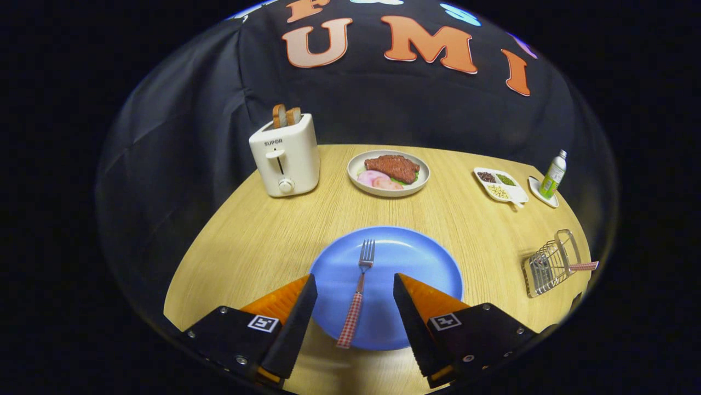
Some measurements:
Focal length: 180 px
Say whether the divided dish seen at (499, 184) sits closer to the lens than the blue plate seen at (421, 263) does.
no
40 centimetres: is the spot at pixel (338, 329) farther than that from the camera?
no
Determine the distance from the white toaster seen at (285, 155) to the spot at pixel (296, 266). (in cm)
22.3 centimetres
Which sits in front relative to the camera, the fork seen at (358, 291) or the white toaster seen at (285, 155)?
the fork
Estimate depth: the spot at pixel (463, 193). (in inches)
14.4 inches
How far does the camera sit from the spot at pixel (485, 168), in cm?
45.4 centimetres
